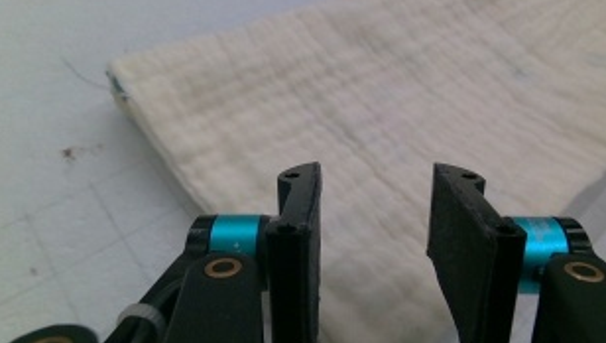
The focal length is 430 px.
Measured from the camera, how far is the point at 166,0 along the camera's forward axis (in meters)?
0.217

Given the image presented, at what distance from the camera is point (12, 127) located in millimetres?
160

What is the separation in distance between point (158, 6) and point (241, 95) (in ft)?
0.253

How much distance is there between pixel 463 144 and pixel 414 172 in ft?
0.089

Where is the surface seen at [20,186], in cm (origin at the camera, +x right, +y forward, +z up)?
(-9.1, 14.4, -0.5)

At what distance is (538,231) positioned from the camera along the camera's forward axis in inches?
3.03

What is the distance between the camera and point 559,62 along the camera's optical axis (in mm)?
204

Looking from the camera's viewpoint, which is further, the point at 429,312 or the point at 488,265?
the point at 429,312

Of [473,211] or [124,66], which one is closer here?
[473,211]

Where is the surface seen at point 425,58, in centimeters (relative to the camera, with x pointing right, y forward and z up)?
(5.8, 19.8, 5.3)

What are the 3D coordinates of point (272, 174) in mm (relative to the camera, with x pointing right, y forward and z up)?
(-10, 151, -1)

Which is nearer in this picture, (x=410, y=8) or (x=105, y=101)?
(x=105, y=101)

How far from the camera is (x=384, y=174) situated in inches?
6.07

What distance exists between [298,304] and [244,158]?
0.089 m

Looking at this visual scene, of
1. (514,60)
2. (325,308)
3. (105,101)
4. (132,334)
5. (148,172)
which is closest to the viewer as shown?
(132,334)

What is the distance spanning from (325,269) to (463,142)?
0.259ft

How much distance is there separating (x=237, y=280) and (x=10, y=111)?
143 mm

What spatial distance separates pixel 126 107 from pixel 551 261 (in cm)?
14.7

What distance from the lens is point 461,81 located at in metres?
0.190

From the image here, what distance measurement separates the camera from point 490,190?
0.496ft

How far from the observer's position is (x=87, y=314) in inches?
4.69

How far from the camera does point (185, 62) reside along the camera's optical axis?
6.77 inches

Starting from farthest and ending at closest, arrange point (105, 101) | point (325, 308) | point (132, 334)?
point (105, 101) → point (325, 308) → point (132, 334)
